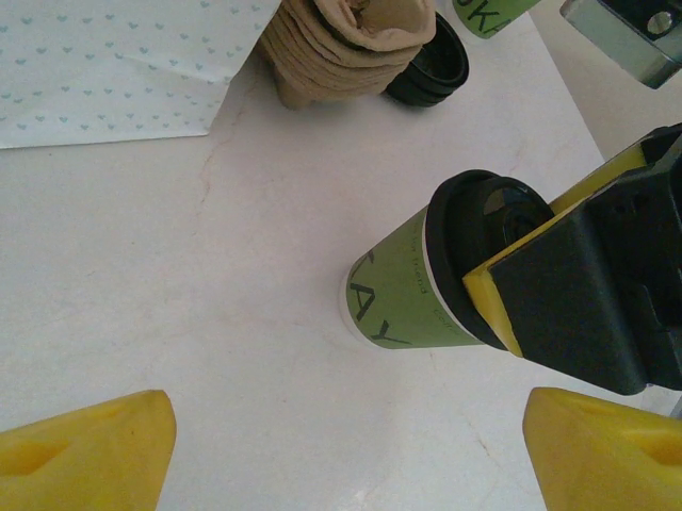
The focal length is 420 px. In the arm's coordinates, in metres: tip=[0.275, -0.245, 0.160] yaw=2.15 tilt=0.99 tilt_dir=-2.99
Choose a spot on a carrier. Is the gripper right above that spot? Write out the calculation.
Carrier: at (341, 48)
Where the gripper would land: (192, 426)
Offset right in the picture ≈ 0.034 m
Offset up in the picture ≈ 0.193 m
Picture right, in the arm's axes = (cos(yaw), sin(yaw)) = (cos(2.15), sin(2.15)) = (-0.547, 0.837)
Picture up, in the arm's axes = (-sin(yaw), cos(yaw)) = (-0.837, -0.547)
Move = offset right * picture right + offset up * picture up = 0.034 * (-0.547, 0.837) + 0.193 * (-0.837, -0.547) = (-0.180, -0.077) m
Target = tip + move = (0.275, -0.245) + (-0.180, -0.077) = (0.095, -0.322) m
Length of the move = sqrt((-0.180)^2 + (-0.077)^2) = 0.196 m
Lined up (within 0.02 m)? 0.196 >= 0.02, so no
